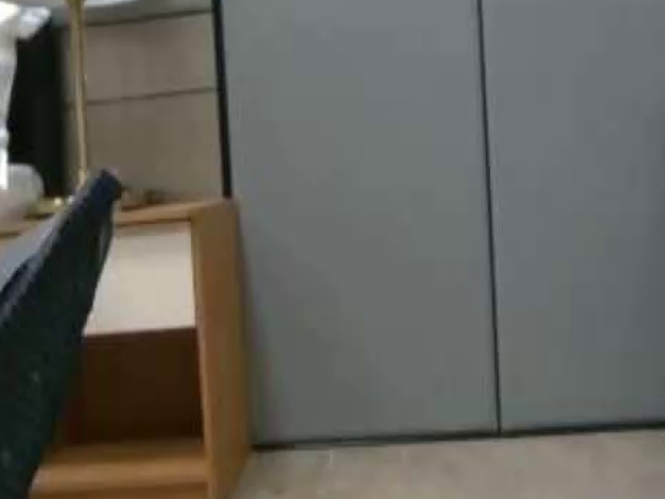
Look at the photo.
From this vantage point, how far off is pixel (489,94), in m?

1.5 m

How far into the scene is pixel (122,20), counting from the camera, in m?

1.6 m

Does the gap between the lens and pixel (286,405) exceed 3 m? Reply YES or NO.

NO

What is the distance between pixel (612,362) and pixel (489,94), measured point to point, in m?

0.5 m

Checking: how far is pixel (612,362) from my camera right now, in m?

1.5 m

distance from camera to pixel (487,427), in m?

1.6 m

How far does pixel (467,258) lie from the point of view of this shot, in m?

1.5 m

